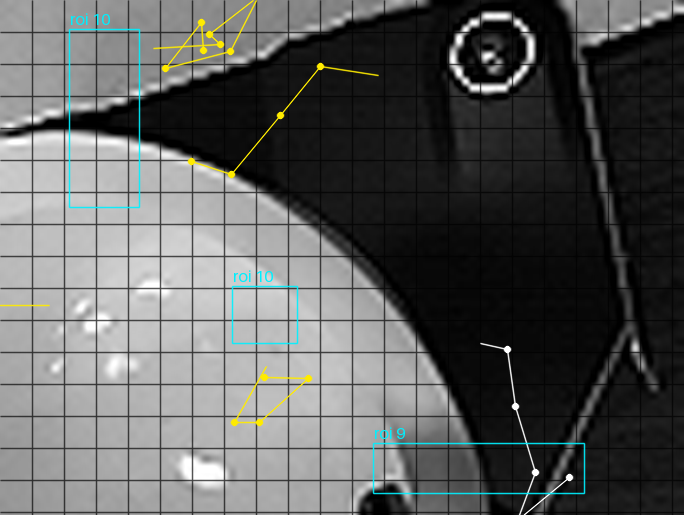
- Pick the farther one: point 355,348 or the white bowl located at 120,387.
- the white bowl located at 120,387
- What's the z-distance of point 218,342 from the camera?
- 15.8 cm
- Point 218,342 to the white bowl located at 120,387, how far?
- 3.3 cm
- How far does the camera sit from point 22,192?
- 13.8 cm
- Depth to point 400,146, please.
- 41.5 cm
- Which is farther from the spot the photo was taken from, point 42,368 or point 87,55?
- point 87,55
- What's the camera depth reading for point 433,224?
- 40.7 cm
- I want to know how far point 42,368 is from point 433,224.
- 28.8 cm
